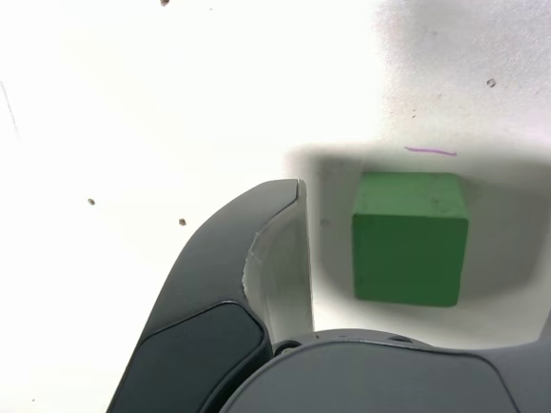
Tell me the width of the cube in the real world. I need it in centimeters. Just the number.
4.1
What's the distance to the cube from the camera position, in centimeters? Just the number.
13.7
